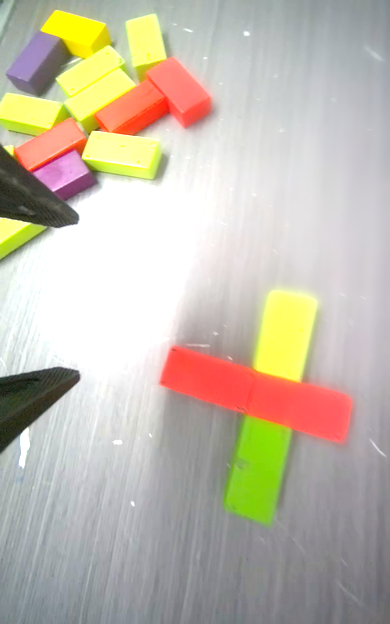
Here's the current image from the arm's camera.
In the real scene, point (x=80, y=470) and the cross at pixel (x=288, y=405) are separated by 0.152 metres, point to point.
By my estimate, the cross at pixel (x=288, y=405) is 0.149 metres from the camera.
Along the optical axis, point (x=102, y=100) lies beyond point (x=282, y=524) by 0.059 metres.
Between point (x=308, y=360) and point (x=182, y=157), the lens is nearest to point (x=308, y=360).
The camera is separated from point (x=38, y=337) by 0.186 metres.
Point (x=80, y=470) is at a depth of 0.164 metres.
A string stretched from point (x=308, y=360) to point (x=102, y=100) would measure 0.290 metres.
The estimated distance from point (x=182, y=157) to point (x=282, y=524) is 0.303 metres.
